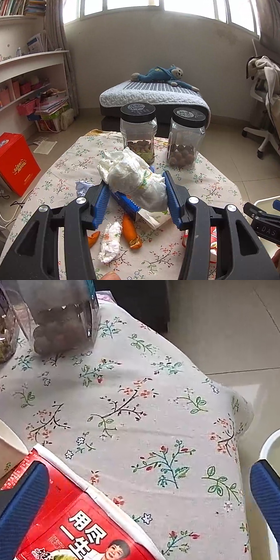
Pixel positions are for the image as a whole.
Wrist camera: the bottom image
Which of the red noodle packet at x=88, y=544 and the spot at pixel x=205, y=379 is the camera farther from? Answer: I'd go with the spot at pixel x=205, y=379.
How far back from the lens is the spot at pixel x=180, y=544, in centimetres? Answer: About 19.6 centimetres from the camera.
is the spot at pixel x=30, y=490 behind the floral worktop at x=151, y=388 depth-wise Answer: no
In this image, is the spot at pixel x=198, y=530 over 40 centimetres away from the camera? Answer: no
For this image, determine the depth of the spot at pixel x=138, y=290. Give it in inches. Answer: 22.0 inches or so.
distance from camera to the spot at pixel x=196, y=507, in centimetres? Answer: 21.0 centimetres from the camera.
